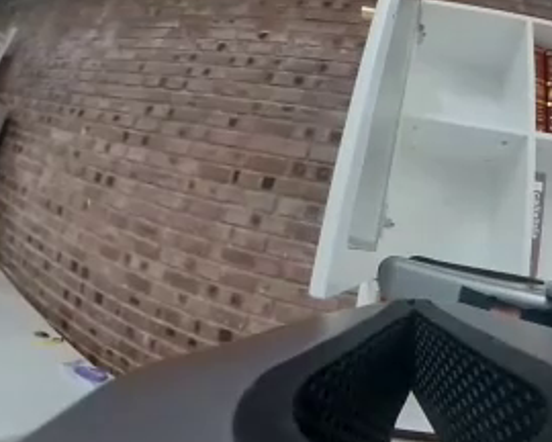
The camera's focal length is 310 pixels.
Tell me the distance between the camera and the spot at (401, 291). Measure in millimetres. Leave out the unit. 157
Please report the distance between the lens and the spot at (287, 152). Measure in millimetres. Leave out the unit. 973
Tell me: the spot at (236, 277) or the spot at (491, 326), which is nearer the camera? spot at (491, 326)
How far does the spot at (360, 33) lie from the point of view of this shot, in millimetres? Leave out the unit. 929
